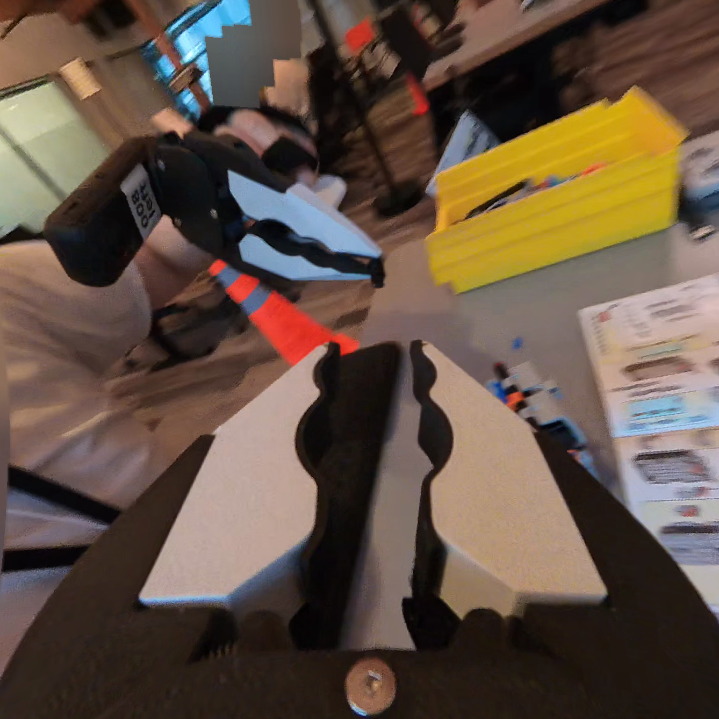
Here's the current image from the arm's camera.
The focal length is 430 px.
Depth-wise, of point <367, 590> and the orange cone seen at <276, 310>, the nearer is point <367, 590>.
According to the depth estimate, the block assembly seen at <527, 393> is 278 mm from the camera.
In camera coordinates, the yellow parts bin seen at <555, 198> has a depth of 489 mm.
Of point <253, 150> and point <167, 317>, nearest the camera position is point <253, 150>.
